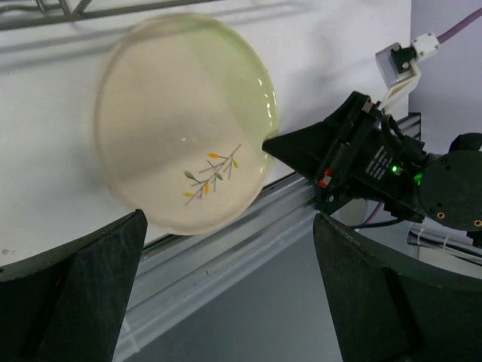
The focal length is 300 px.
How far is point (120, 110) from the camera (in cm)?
25.0
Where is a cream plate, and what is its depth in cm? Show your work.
Position in the image: (186, 115)
Opposite edges: (186, 14), (186, 234)
Size in pixels = 234 − 14 = 220 px
Real size ≈ 21.2 cm
Depth = focal length × real size / size in pixels = 300 × 21.2 / 220 = 28.9 cm
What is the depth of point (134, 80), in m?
0.252
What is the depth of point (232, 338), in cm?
38.6
